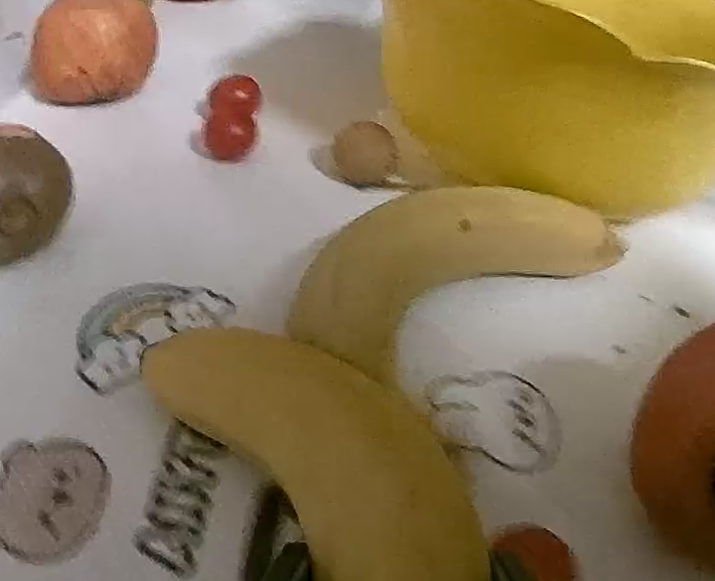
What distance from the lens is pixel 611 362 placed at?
249 mm

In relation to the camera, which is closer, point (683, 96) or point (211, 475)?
point (211, 475)

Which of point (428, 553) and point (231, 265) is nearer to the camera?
point (428, 553)

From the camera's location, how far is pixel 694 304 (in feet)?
0.940

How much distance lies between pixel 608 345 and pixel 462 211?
0.236 feet

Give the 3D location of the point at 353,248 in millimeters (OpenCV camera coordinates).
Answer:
(-1, -13, 230)

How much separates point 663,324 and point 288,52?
284mm

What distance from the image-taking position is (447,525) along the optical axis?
13.8cm

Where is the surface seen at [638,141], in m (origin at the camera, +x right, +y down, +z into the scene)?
(0.104, -0.058, 0.260)

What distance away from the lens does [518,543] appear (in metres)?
0.183

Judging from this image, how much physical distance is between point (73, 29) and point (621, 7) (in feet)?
0.965

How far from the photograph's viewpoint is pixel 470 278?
0.275 m

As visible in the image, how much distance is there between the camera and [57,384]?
0.678ft

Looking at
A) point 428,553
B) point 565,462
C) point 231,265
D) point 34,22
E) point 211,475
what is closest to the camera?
point 428,553

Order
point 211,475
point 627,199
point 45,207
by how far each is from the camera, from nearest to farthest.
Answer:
point 211,475
point 45,207
point 627,199

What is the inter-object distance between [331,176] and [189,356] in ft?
0.498

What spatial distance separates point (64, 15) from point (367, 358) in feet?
0.812

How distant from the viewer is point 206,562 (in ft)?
0.551

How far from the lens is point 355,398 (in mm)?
168

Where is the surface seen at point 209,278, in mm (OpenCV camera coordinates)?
(-52, -5, 256)

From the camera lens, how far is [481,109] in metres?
0.276

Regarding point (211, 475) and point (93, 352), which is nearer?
point (211, 475)

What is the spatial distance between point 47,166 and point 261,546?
0.153m
